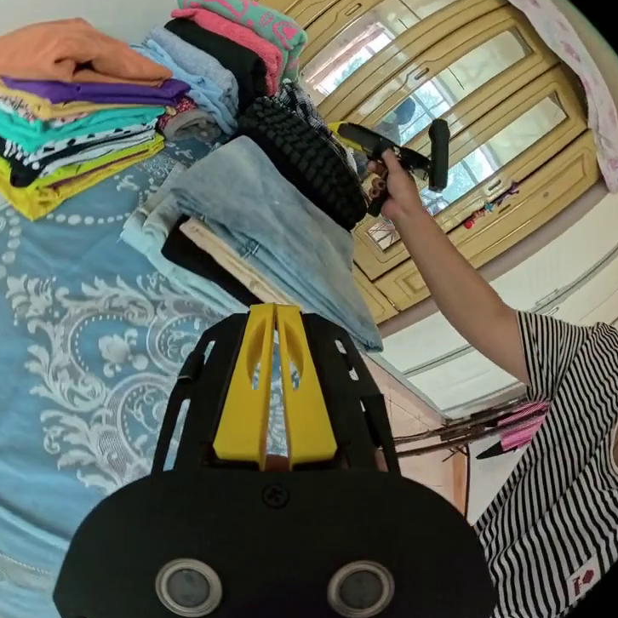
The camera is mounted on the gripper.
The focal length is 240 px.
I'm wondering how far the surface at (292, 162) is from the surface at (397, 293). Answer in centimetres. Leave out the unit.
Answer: 133.9
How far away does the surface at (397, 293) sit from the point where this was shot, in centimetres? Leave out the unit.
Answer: 170.3
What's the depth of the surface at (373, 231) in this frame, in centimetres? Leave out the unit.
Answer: 137.5
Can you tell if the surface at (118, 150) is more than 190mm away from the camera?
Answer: yes
